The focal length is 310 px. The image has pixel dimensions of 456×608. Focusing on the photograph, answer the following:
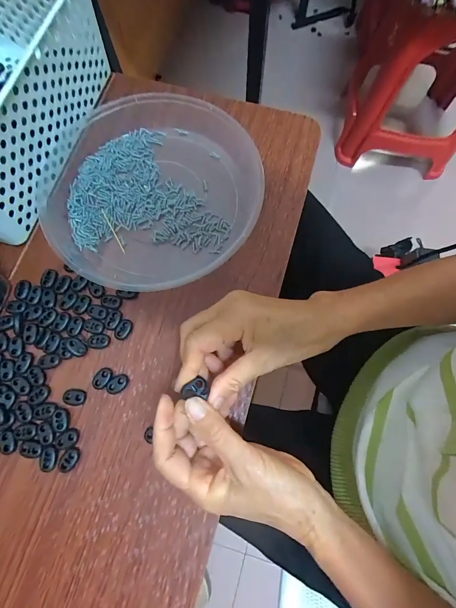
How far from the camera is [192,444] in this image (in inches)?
9.74

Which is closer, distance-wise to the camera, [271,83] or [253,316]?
[253,316]

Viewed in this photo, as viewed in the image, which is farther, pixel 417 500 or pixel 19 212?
pixel 19 212

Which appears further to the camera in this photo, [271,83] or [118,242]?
[271,83]

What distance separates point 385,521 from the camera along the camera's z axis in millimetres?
265

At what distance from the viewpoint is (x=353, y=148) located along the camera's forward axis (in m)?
0.929

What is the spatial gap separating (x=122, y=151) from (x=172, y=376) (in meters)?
0.277

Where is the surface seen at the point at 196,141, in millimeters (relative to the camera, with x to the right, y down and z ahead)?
(-39, -200, 378)

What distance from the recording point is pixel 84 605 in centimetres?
25.9

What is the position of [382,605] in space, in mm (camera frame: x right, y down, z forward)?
(107, 208, 212)

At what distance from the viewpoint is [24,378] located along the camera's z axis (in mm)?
305

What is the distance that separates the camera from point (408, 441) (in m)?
0.275

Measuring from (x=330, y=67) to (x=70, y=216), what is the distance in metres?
1.343

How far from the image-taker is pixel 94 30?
1.161 feet

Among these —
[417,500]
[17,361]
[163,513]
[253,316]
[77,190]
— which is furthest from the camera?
[77,190]

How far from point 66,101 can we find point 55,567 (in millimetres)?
460

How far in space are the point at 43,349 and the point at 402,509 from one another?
36.3cm

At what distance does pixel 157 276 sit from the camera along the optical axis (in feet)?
1.100

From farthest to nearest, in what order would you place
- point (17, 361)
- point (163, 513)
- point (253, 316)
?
point (17, 361) > point (163, 513) > point (253, 316)

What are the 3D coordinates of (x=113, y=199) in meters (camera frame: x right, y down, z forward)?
(-0.133, -0.121, 0.356)

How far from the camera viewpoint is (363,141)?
908 millimetres

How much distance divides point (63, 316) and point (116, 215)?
0.126 metres

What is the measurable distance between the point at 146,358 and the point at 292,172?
27.4 cm
